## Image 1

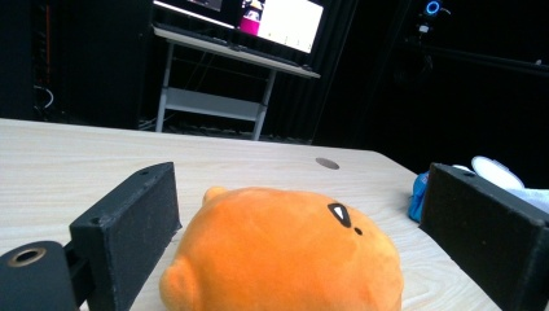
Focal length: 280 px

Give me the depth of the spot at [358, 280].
134 millimetres

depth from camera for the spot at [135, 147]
395 millimetres

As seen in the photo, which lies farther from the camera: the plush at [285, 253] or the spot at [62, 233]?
the spot at [62, 233]

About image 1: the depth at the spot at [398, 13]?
1333 millimetres

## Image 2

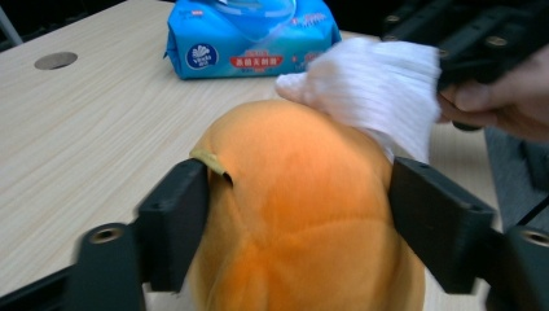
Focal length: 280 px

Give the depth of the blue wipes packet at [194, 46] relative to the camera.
308 millimetres

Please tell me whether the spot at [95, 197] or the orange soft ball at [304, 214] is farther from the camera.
the spot at [95, 197]

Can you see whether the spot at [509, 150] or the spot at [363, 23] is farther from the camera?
the spot at [509, 150]

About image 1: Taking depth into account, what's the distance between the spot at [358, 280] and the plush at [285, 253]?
37 millimetres

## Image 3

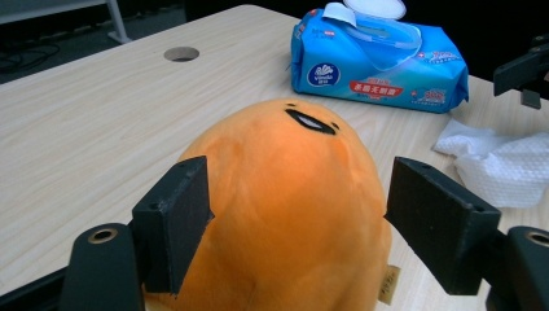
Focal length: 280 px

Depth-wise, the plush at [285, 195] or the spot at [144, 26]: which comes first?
the plush at [285, 195]

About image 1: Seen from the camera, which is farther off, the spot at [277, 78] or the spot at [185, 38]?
the spot at [277, 78]

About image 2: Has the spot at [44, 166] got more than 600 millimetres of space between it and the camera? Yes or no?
no

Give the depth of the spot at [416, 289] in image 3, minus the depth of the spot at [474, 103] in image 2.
34 millimetres

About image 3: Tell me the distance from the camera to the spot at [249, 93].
343 millimetres

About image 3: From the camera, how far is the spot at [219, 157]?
118 millimetres

